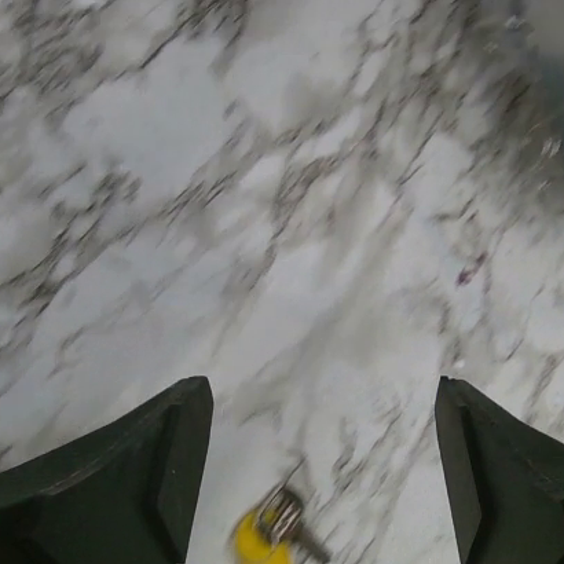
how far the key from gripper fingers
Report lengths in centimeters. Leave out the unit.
11.3
